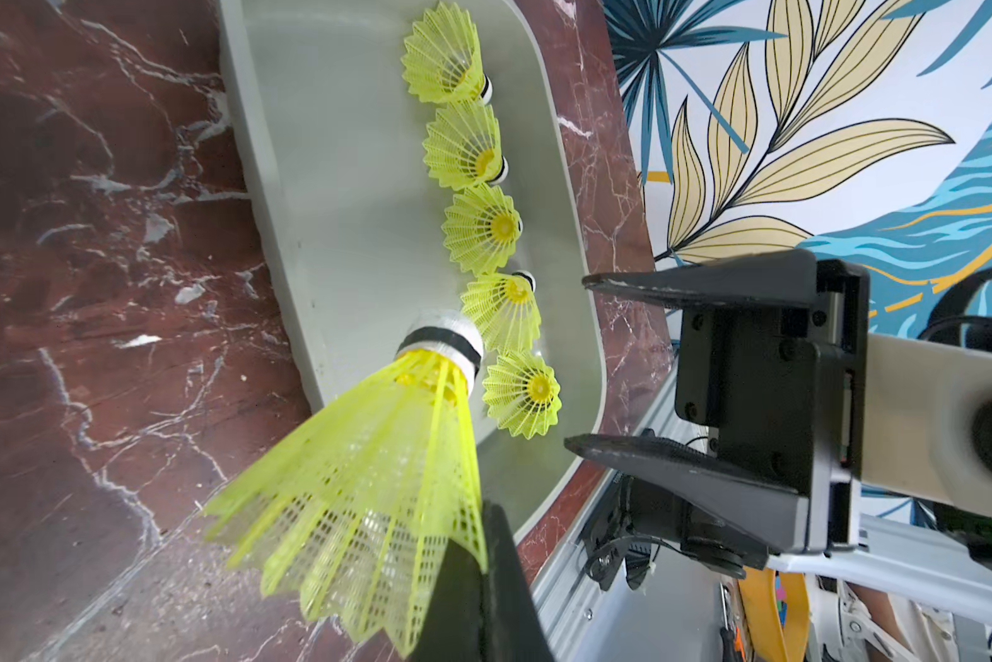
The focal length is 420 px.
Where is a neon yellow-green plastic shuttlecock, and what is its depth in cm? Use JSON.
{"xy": [523, 402], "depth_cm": 35.8}
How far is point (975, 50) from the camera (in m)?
0.452
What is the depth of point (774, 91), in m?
0.569
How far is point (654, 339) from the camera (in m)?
0.639
